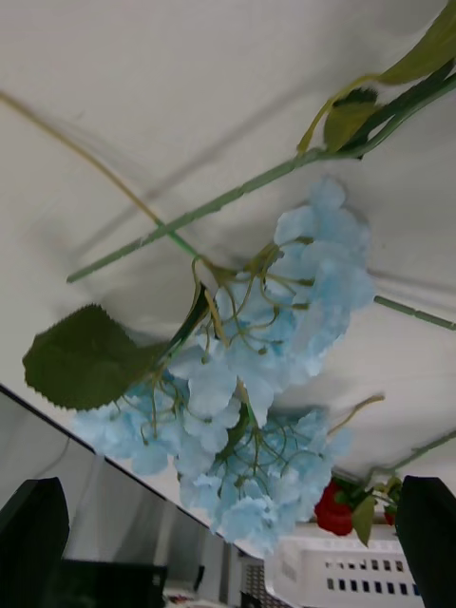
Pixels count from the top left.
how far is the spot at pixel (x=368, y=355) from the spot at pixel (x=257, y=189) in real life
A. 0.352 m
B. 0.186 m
B. 0.186 m
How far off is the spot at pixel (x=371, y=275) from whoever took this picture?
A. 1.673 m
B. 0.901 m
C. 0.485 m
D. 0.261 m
D. 0.261 m
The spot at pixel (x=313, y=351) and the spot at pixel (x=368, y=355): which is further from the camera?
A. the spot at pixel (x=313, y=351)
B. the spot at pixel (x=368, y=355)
B. the spot at pixel (x=368, y=355)
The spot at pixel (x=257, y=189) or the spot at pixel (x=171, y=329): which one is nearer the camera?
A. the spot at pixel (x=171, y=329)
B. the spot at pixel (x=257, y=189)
B. the spot at pixel (x=257, y=189)
